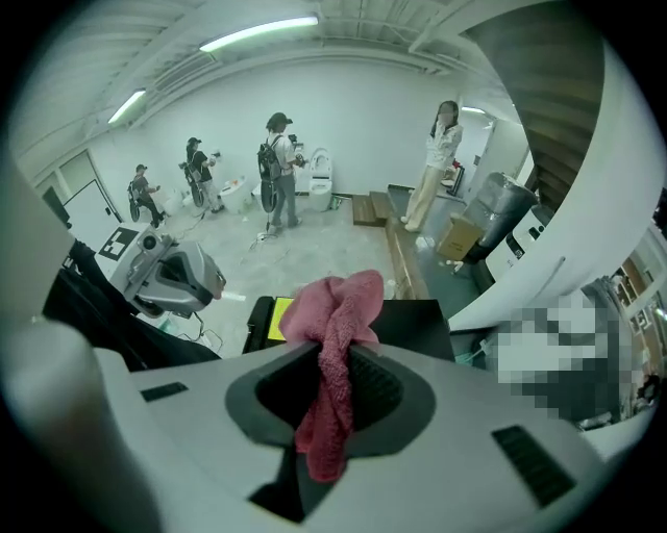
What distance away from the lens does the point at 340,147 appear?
8.260ft

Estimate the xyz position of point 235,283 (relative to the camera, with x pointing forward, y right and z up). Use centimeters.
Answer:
(181.0, -123.3, -26.5)

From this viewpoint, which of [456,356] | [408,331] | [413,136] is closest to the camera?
[408,331]

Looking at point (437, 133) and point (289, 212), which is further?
point (289, 212)

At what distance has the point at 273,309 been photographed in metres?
0.285

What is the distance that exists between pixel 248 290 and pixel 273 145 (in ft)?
5.853

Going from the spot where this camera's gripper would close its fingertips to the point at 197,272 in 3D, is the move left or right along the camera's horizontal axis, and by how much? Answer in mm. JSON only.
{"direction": "left", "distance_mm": 121}

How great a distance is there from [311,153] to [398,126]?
66.18 inches

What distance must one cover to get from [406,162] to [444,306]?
2.751 meters

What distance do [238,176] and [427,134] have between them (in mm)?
3926

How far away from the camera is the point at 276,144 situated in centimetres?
153.5

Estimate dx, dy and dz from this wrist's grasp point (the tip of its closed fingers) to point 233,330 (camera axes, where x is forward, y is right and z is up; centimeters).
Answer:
(133.8, -103.7, -67.0)

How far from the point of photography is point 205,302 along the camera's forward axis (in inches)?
4.69

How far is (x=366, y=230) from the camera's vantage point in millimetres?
2540

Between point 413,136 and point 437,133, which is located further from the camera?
point 413,136

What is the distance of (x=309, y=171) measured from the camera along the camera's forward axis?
2.837 meters

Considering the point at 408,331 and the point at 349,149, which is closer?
the point at 408,331

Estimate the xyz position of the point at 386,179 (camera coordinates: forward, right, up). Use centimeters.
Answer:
(292.3, 111.8, 172.3)

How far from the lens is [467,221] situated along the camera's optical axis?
1430 millimetres

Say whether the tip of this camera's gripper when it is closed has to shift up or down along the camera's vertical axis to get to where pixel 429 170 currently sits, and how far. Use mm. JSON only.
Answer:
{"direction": "up", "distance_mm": 1140}

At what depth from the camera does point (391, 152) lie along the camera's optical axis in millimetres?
2504

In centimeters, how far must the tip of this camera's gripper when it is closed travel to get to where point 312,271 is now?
189.3

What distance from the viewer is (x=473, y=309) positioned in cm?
88.8

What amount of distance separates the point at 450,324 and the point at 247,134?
13.777 ft

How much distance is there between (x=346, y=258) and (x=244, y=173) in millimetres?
2901

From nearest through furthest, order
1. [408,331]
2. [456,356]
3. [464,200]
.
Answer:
1. [408,331]
2. [456,356]
3. [464,200]

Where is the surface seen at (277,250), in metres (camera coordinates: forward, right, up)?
(2.200, -0.783, 0.183)
